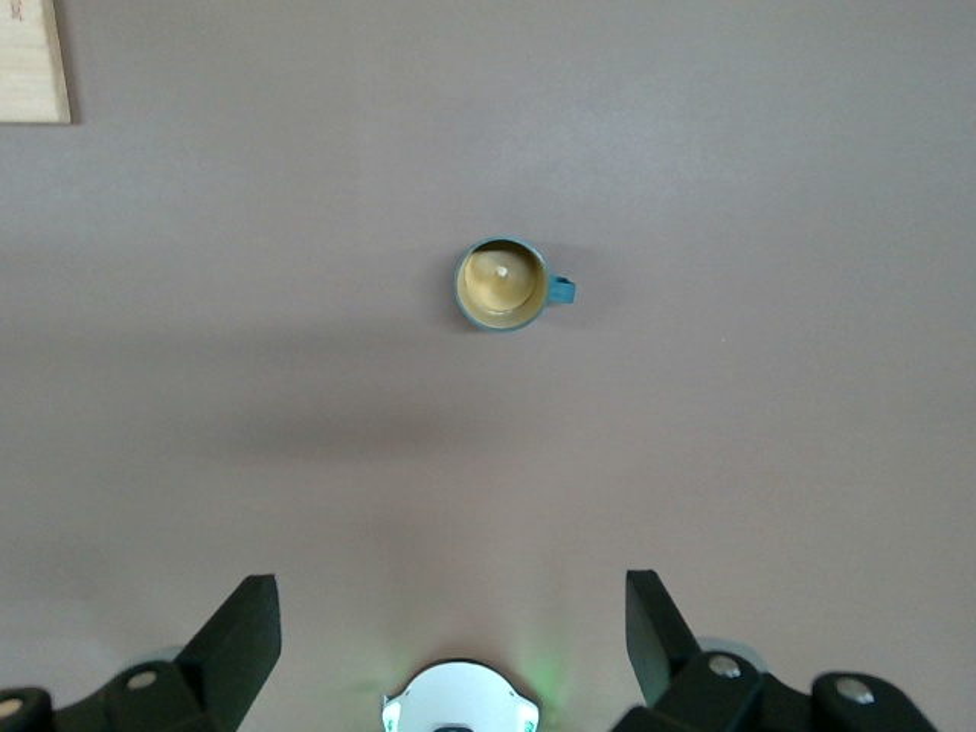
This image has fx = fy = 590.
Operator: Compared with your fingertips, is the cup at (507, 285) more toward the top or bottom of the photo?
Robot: The cup at (507, 285) is closer to the top edge than the fingertips.
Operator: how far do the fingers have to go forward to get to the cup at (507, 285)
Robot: Looks like 17.2 in.
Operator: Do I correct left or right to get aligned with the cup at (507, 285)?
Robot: That's right.
